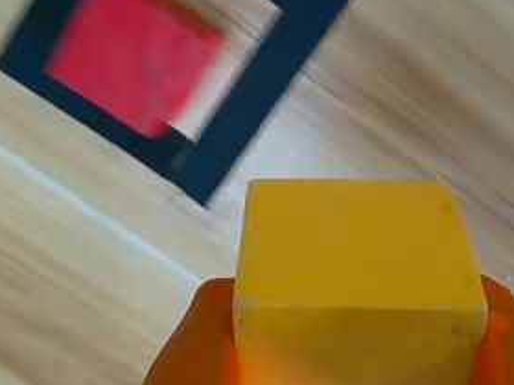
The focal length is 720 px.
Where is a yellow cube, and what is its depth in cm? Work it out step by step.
Location: (358, 295)
Edge pixels: (234, 326), (483, 326)
Span in pixels = 483 - 234 = 249 px
Real span ≈ 4.2 cm
Distance = focal length · real span / span in pixels = 720 · 4.2 / 249 = 12.1 cm
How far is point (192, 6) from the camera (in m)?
0.27
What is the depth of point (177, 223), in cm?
30.2
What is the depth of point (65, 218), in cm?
30.4
